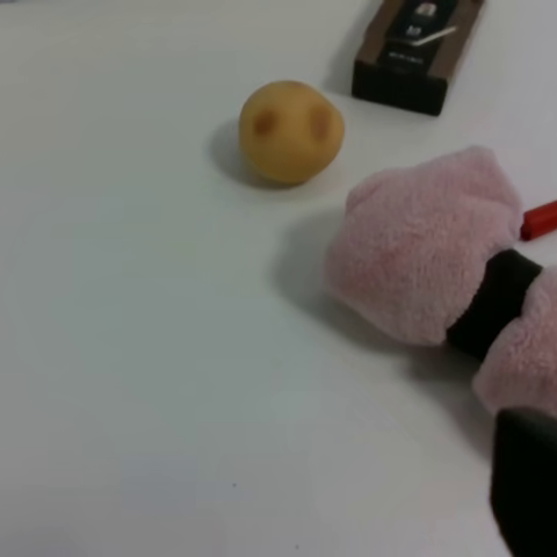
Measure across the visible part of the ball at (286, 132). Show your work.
Actual span ≈ 6.9 cm
Edges: (250, 96), (323, 169)
Span in pixels = sqrt((323 - 250)^2 + (169 - 96)^2) = 103 px
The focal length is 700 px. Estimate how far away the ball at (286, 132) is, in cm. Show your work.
Distance = focal length * actual span / span in pixels = 700 * 6.9 / 103 = 46.9 cm
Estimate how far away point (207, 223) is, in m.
0.470
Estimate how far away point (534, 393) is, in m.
0.317
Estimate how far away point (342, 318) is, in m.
0.411
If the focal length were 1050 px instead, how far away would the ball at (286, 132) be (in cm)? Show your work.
Distance = focal length * actual span / span in pixels = 1050 * 6.9 / 103 = 70.3 cm
